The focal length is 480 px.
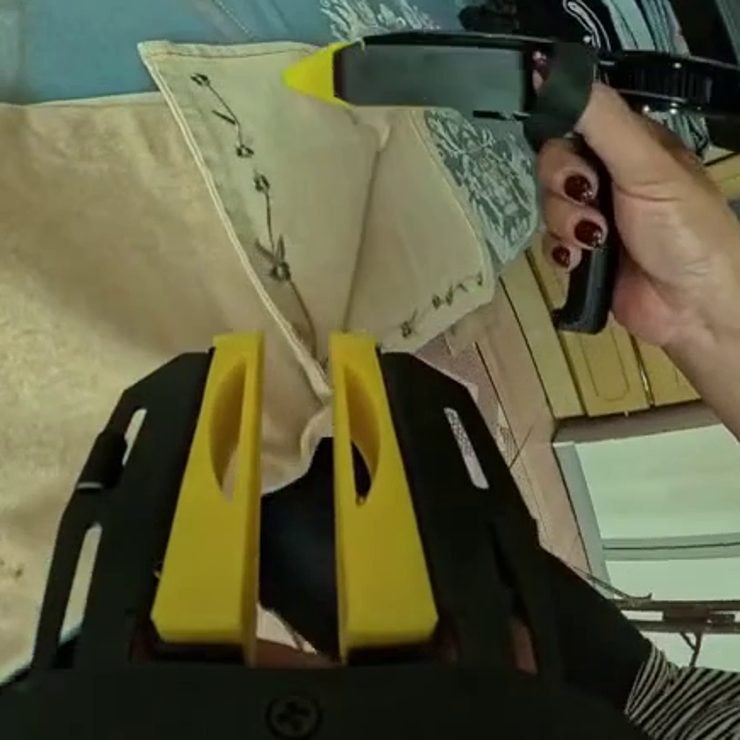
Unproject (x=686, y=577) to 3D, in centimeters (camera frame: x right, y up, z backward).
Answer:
(155.9, -98.7, -194.4)

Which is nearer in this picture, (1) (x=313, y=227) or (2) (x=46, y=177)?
(2) (x=46, y=177)

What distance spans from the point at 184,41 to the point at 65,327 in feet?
0.874

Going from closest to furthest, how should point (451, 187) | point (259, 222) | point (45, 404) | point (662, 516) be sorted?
point (45, 404), point (259, 222), point (451, 187), point (662, 516)

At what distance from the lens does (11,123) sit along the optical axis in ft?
0.672

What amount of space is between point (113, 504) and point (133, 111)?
301 mm

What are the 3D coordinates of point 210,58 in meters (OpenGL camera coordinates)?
(-0.120, 0.249, -0.318)

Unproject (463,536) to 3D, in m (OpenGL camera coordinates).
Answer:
(0.016, -0.028, -0.077)

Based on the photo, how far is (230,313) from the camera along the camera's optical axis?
295mm

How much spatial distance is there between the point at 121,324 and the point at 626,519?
7.723ft

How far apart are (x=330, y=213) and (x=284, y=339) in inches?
5.07

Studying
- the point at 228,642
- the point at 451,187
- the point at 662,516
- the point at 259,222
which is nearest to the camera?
the point at 228,642

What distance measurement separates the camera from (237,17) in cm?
36.2

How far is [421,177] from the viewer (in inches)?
19.46

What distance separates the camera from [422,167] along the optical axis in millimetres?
504

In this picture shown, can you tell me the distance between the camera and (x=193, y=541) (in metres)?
0.070

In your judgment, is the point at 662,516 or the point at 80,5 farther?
the point at 662,516

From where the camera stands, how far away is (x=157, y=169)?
0.904 feet

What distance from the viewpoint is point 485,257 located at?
1.813 ft

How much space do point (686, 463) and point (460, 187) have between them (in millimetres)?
1767

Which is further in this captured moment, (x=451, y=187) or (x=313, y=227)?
(x=451, y=187)

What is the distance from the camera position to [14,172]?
0.679 ft

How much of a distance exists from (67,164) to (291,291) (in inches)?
6.82
